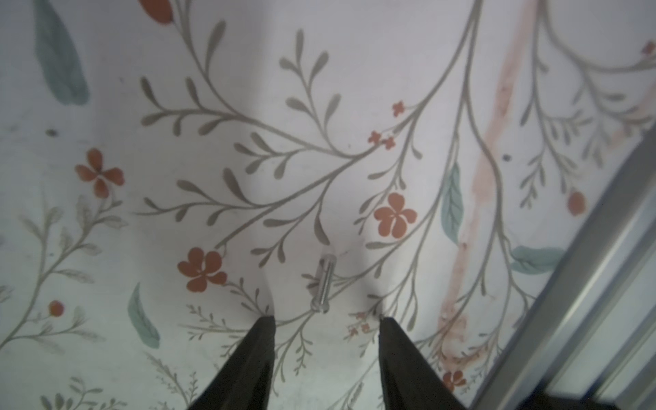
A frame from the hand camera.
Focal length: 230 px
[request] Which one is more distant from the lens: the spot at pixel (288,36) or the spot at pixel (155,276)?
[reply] the spot at pixel (155,276)
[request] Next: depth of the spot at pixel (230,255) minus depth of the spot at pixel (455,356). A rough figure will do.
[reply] approximately -2 cm
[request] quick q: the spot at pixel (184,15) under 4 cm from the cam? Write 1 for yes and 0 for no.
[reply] 0
